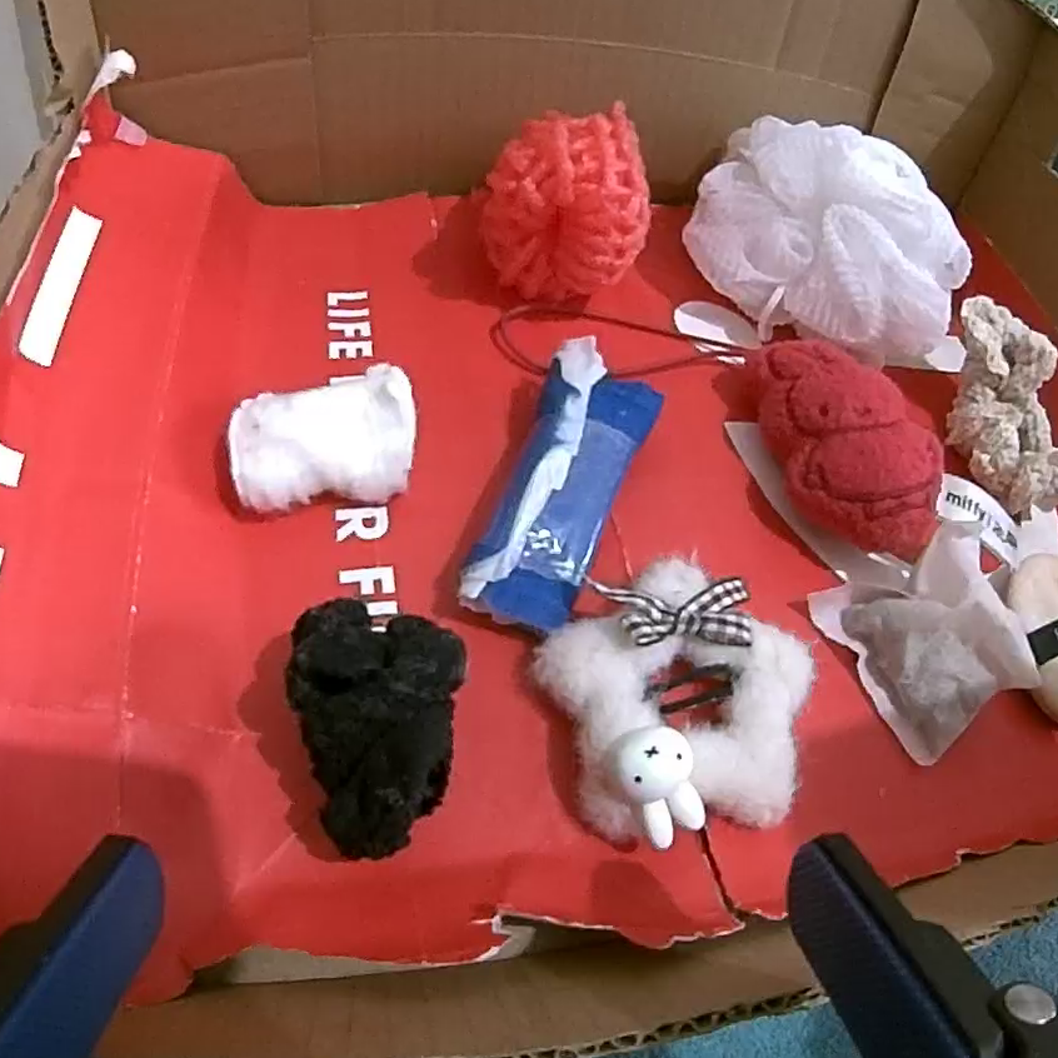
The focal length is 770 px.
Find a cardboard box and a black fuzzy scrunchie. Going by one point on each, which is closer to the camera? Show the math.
Cardboard box: at (357, 16), depth ~ 18.2 cm
Black fuzzy scrunchie: at (370, 694), depth ~ 12.5 cm
Compare the depths: 12.5 < 18.2
Closer to the camera: black fuzzy scrunchie
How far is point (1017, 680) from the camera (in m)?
0.156
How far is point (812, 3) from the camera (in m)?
0.179
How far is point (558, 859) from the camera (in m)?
0.145
